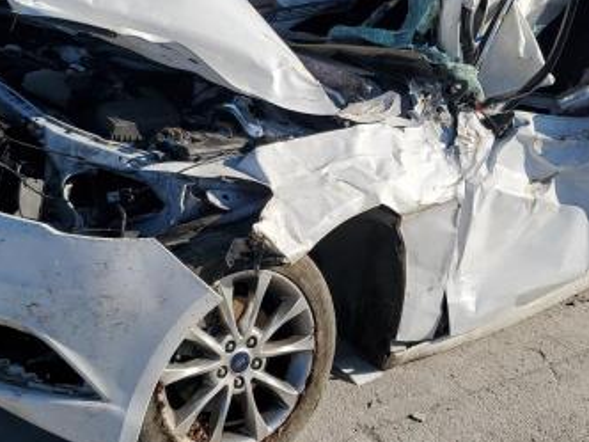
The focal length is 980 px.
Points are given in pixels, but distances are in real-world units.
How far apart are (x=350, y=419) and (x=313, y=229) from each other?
82 cm

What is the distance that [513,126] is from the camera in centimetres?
346

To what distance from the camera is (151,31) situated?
312cm

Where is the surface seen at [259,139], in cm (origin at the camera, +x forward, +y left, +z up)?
(304, 11, 25)

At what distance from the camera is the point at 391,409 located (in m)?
3.45

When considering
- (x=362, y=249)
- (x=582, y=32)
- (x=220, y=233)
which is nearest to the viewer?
(x=220, y=233)

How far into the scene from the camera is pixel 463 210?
3.28 metres

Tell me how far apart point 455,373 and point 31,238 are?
175 centimetres

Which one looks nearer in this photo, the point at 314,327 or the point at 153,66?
the point at 314,327

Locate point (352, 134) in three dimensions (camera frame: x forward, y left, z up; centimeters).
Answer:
(308, -18, 28)

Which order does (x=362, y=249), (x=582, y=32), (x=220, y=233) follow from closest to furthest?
1. (x=220, y=233)
2. (x=362, y=249)
3. (x=582, y=32)

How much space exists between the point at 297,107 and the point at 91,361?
1.03 metres

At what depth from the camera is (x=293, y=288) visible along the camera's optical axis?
2996 millimetres

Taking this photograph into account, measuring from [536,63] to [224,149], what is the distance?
1398 mm

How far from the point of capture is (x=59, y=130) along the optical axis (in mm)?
3002

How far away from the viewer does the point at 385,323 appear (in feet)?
11.0

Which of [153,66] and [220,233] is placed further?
[153,66]

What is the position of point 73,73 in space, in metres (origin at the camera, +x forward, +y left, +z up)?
(3.64, 0.82, 0.54)

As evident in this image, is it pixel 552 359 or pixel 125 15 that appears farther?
pixel 552 359

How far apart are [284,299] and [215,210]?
386 mm

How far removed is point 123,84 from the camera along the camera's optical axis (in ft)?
11.8

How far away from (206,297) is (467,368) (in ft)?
4.60

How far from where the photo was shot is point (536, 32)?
3.90 m
